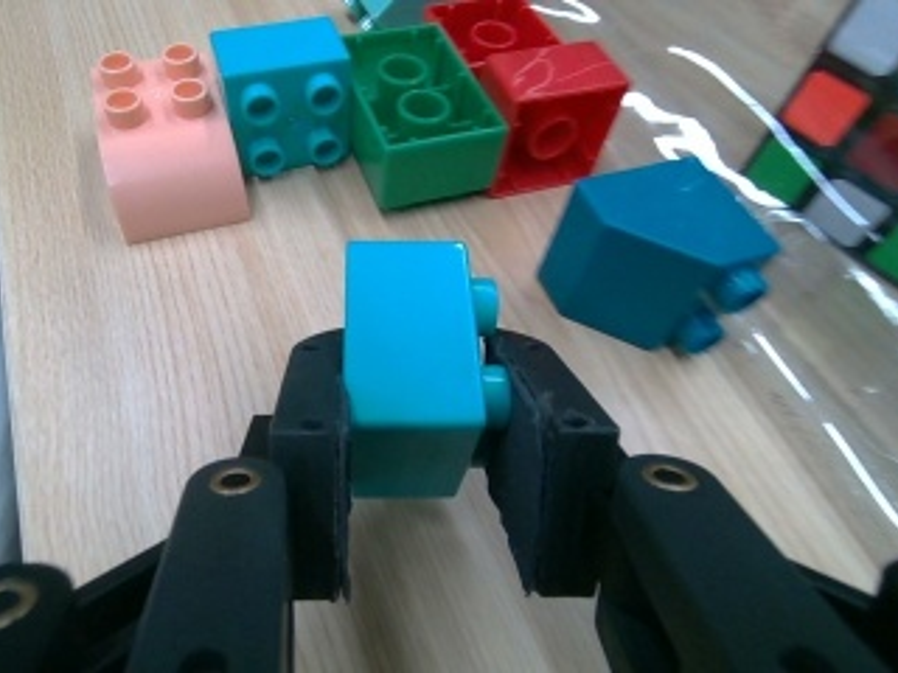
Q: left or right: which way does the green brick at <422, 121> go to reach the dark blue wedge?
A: right
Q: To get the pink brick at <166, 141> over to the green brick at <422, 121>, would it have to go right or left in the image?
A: right
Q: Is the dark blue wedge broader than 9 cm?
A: No
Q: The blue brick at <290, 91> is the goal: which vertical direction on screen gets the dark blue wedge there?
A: up
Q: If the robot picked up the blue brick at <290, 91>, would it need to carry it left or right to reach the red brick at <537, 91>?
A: right
